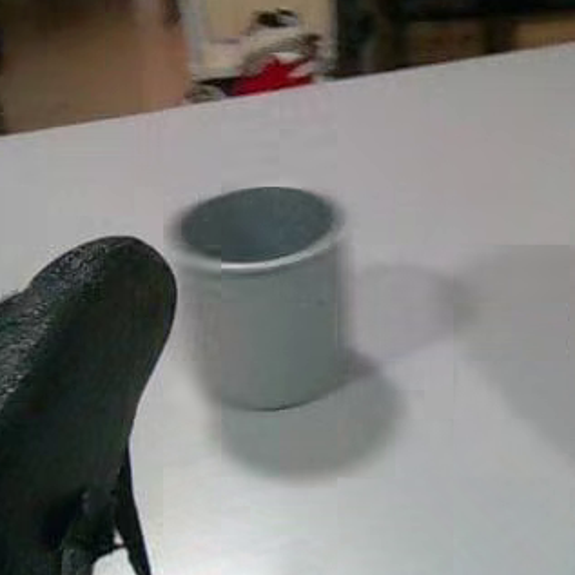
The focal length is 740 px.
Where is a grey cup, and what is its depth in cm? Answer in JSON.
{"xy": [262, 292], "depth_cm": 29.0}
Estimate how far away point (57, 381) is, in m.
0.07
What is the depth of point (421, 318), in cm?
37.6
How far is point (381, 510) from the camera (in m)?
0.27
